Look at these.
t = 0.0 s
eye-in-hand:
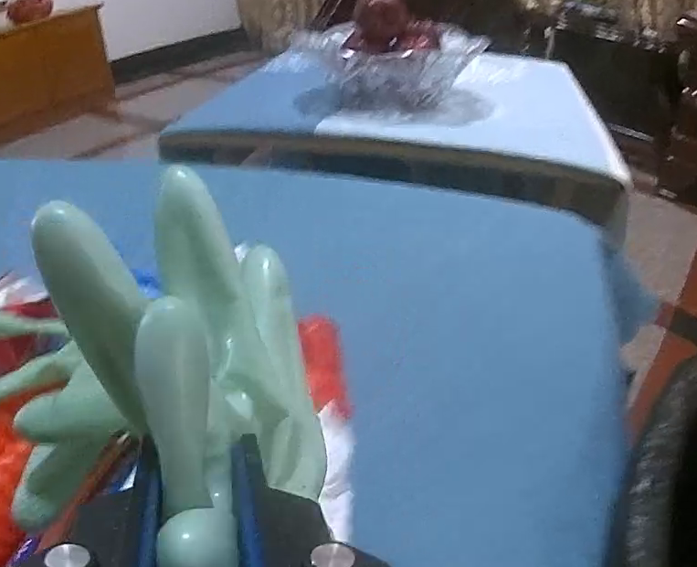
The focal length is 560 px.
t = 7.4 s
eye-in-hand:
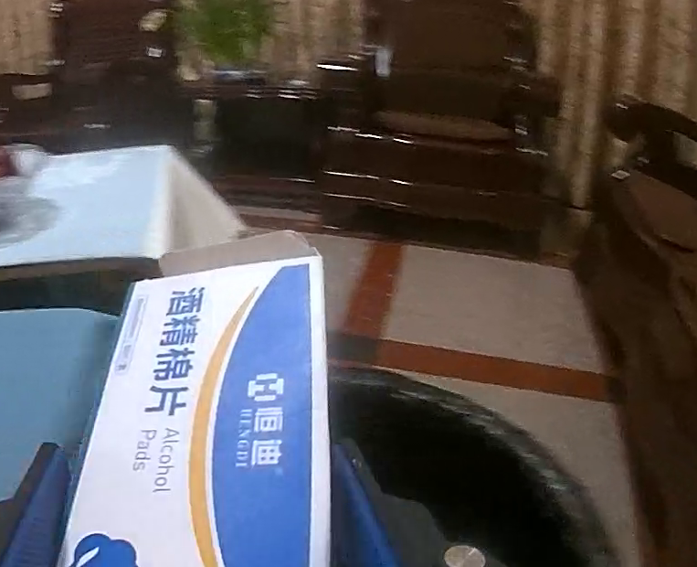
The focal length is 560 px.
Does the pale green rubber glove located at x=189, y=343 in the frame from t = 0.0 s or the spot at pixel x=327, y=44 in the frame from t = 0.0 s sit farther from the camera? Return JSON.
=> {"estimate": "spot at pixel x=327, y=44 in the frame from t = 0.0 s"}
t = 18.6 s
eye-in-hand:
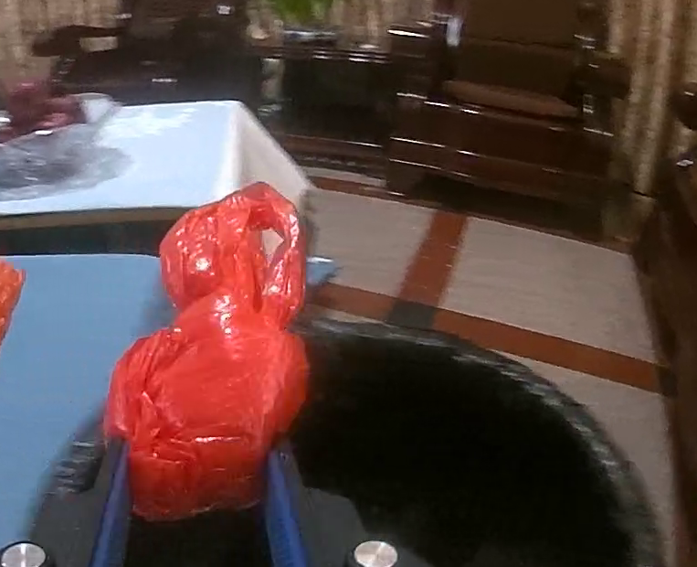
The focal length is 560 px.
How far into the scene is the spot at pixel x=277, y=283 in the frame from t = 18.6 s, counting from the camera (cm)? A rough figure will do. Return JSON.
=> {"estimate_cm": 14}
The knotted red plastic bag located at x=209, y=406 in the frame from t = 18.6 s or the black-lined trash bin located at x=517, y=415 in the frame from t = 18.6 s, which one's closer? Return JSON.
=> {"estimate": "knotted red plastic bag"}
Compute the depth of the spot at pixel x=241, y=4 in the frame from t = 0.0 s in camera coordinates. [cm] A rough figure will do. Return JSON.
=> {"estimate_cm": 369}
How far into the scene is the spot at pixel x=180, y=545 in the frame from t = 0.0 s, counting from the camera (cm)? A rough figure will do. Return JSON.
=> {"estimate_cm": 10}
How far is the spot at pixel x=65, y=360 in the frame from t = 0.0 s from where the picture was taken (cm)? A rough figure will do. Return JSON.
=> {"estimate_cm": 20}
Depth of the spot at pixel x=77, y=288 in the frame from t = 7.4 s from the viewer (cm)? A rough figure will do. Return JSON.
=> {"estimate_cm": 61}
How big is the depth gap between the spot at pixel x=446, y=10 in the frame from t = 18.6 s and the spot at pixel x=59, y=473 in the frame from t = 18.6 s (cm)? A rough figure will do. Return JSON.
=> {"estimate_cm": 196}
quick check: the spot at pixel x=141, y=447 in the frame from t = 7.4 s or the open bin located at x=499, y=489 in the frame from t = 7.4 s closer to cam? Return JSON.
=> {"estimate": "spot at pixel x=141, y=447 in the frame from t = 7.4 s"}
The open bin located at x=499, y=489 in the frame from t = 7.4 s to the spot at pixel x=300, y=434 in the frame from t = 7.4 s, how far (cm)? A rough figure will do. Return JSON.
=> {"estimate_cm": 28}
